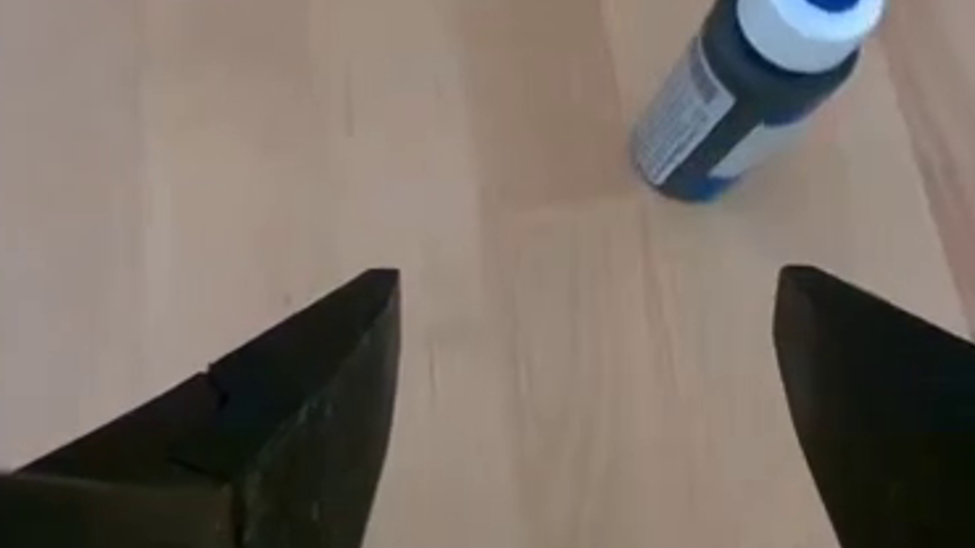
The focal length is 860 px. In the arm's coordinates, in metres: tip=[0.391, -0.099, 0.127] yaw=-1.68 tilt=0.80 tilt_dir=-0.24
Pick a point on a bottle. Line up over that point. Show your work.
Bottle: at (754, 75)
Where the gripper would land: (495, 440)
Error right in the picture: about 0.050 m
Error up in the picture: about 0.070 m
Picture right, in the arm's axes = (cos(yaw), sin(yaw)) = (cos(-1.68), sin(-1.68)) = (-0.109, -0.994)
Picture up, in the arm's axes = (-sin(yaw), cos(yaw)) = (0.994, -0.109)
Move = error right * picture right + error up * picture up = 0.050 * (-0.109, -0.994) + 0.070 * (0.994, -0.109) = (0.064, -0.057) m
Target = tip + move = (0.391, -0.099) + (0.064, -0.057) = (0.455, -0.156) m
Length of the move = sqrt(0.064^2 + (-0.057)^2) = 0.086 m
Lined up already (within 0.02 m)? 0.086 >= 0.02, so no
